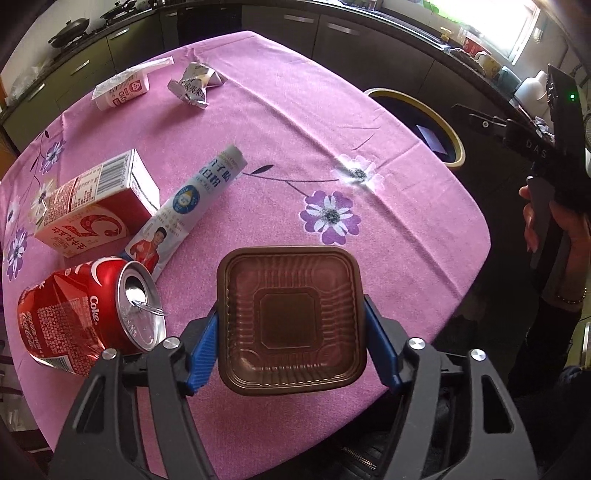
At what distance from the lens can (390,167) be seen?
20.4cm

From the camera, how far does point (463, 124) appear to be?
0.439ft

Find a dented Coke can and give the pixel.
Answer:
(86, 317)

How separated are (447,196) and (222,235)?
0.740 ft

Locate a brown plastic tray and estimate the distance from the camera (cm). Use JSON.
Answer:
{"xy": [289, 317], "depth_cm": 10.2}

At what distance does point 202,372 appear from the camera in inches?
2.82

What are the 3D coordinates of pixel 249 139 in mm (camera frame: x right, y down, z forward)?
(-41, -97, 196)

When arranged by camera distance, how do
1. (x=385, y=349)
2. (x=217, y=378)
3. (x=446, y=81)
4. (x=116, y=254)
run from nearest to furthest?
(x=385, y=349) < (x=217, y=378) < (x=116, y=254) < (x=446, y=81)

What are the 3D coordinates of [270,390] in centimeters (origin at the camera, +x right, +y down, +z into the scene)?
(-1.0, 6.3, 8.2)

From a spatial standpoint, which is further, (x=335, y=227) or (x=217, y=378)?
(x=335, y=227)

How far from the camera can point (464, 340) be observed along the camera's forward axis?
0.814m

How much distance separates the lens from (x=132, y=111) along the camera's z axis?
20.8 cm

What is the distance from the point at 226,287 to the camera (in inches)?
3.87

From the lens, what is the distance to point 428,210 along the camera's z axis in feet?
0.619

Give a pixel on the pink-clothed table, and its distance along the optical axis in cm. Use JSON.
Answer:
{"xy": [369, 121], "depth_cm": 23.2}

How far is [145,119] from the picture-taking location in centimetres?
20.1

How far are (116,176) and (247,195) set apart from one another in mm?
100

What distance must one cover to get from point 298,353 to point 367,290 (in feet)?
0.251

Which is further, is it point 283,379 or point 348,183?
point 348,183

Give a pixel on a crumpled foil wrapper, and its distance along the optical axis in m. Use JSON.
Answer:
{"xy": [195, 87], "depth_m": 0.192}

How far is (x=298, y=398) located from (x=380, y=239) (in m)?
0.130

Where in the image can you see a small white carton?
(122,89)
